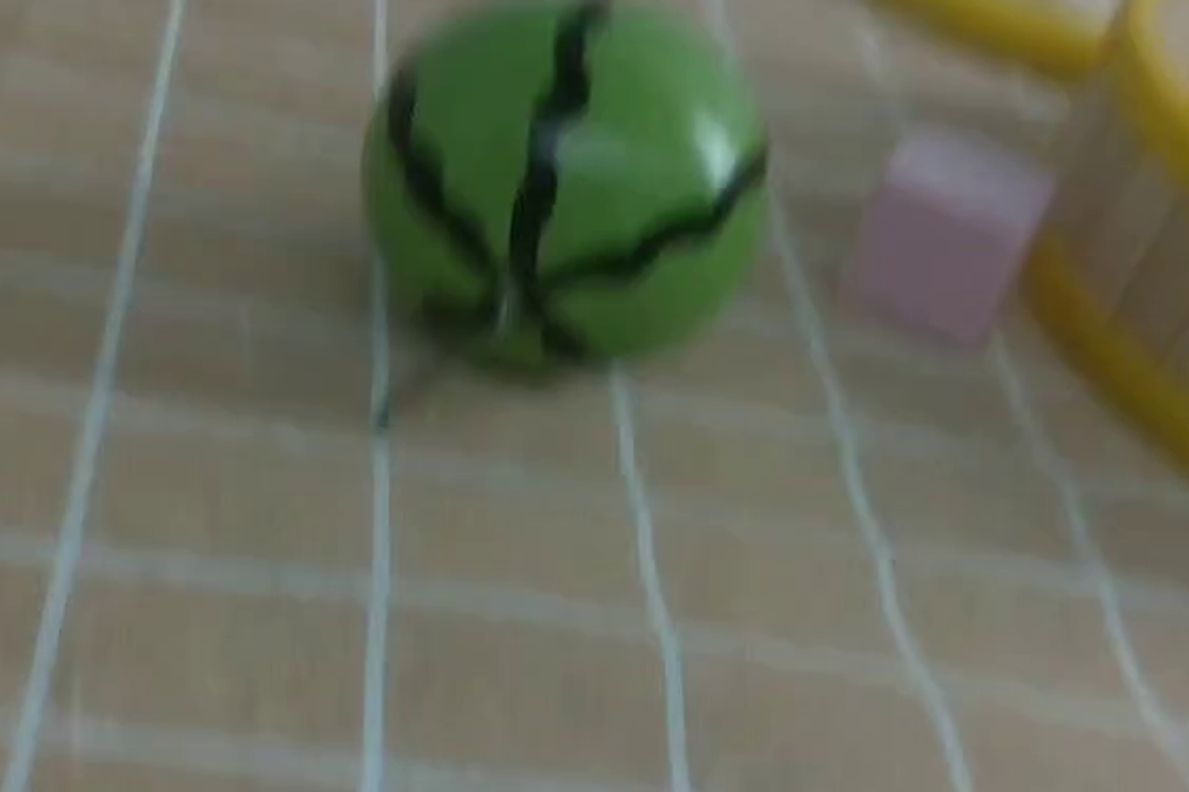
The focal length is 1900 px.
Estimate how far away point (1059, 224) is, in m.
0.448
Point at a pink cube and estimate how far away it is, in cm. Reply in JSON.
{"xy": [953, 220], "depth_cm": 41.0}
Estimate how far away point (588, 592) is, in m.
0.321
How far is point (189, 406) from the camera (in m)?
0.328
